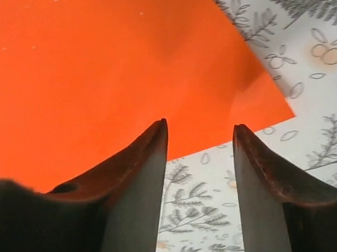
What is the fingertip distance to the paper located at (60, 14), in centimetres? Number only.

8.9

